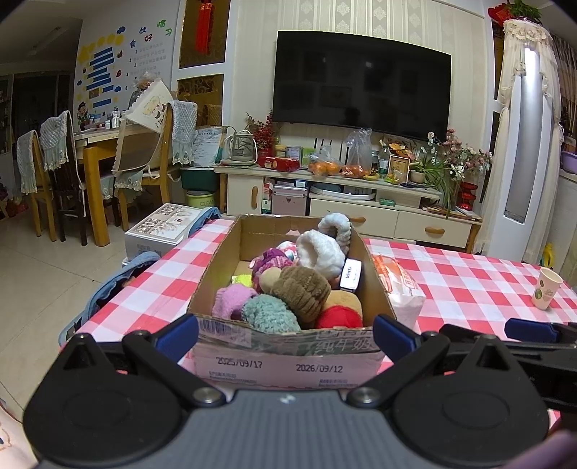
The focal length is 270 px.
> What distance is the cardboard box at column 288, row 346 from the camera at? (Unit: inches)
approximately 9.1 in
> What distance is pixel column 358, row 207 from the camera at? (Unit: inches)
approximately 58.5 in
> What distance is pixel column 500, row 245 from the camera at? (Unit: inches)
approximately 50.7 in
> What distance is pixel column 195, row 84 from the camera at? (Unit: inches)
approximately 64.0 in
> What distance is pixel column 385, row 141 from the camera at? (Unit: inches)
approximately 61.1 in
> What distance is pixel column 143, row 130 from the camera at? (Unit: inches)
approximately 51.9 in
